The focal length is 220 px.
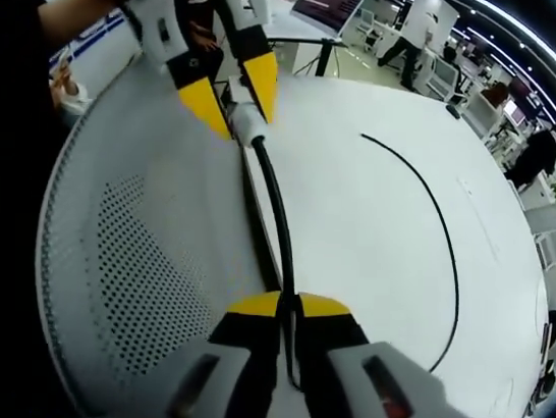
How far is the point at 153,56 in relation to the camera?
0.292 ft

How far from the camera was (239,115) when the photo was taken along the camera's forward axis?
0.402 feet

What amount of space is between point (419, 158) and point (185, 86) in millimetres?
552

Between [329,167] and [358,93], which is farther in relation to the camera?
[358,93]

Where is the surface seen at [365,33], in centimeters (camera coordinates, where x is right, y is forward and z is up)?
(186.6, 328.4, 389.6)

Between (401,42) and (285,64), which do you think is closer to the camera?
(285,64)

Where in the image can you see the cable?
(281, 219)

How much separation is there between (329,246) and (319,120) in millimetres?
295

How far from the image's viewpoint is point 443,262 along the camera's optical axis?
31.7 cm

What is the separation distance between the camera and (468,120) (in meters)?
1.504

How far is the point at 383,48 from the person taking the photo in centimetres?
308.2

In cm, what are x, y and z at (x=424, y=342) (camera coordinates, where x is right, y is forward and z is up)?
(23.1, 23.9, -22.1)

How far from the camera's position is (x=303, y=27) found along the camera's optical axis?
47.1 centimetres

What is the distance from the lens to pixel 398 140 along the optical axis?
18.87 inches

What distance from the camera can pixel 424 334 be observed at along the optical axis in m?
0.245

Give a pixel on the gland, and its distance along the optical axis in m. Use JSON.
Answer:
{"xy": [243, 118], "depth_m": 0.121}

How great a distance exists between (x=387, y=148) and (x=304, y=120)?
0.680 ft

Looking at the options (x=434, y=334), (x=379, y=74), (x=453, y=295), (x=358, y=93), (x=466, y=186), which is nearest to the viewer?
(x=434, y=334)

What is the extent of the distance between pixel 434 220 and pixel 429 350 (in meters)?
0.262
